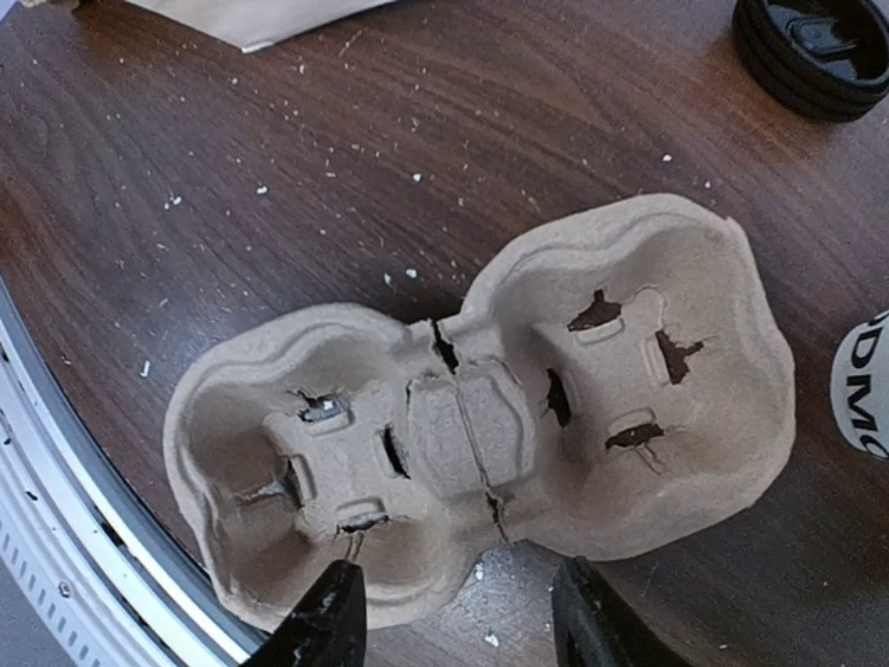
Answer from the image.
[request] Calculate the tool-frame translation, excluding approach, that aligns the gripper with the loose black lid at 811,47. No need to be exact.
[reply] The in-plane displacement from the gripper axis to the loose black lid at 811,47 amounts to 17 cm to the right and 15 cm up.
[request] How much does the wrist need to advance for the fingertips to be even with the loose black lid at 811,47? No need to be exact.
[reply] About 13 cm.
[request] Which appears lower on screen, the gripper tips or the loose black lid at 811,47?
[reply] In the photo, the gripper tips appear lower than the loose black lid at 811,47.
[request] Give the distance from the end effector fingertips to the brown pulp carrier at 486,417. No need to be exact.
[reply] Around 5 cm to the brown pulp carrier at 486,417.
